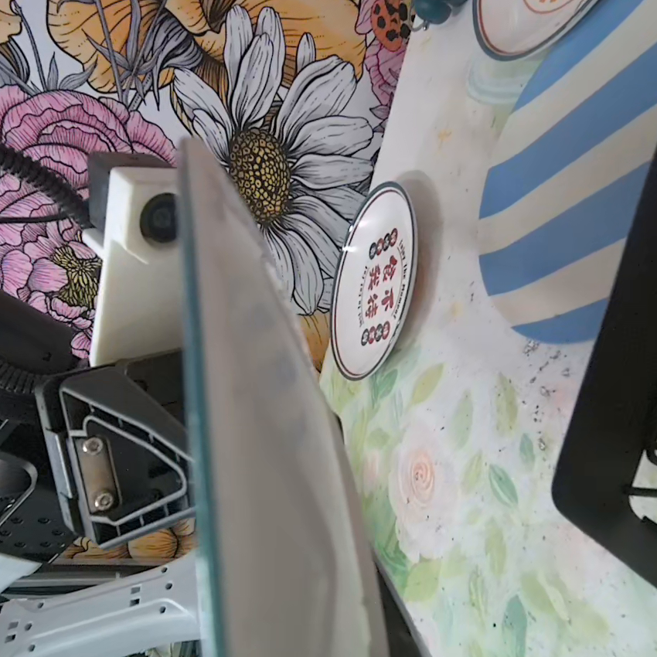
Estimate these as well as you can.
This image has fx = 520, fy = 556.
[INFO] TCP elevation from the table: 0.201 m
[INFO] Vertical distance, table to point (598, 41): 0.000 m
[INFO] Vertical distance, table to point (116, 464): 0.244 m
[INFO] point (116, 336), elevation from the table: 0.251 m
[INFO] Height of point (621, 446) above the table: 0.044 m
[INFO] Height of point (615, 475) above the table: 0.042 m
